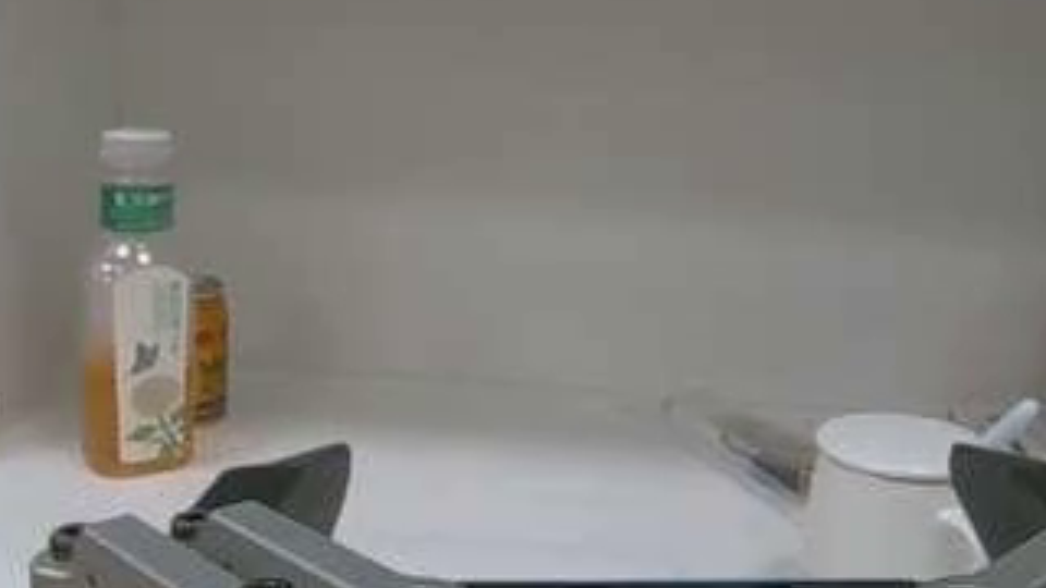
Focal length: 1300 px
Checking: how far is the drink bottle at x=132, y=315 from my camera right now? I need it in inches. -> 28.1 inches, roughly.
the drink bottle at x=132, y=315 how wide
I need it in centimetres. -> 5.6 centimetres or so.
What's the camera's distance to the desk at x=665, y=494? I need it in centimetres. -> It's about 76.4 centimetres away.
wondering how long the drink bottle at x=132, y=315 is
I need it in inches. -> 7.8 inches, roughly.
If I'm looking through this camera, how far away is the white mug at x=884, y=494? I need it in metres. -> Roughly 0.575 metres from the viewpoint.
